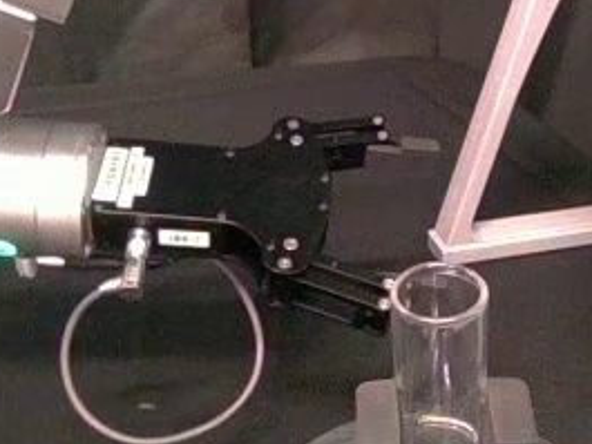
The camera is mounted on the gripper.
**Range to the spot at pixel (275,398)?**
43.3 cm from the camera.

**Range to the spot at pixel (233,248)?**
37.6 cm from the camera.

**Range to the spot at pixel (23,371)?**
45.3 cm from the camera.

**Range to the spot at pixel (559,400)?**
44.1 cm from the camera.

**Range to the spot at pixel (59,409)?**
43.2 cm from the camera.

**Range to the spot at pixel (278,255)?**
35.6 cm from the camera.

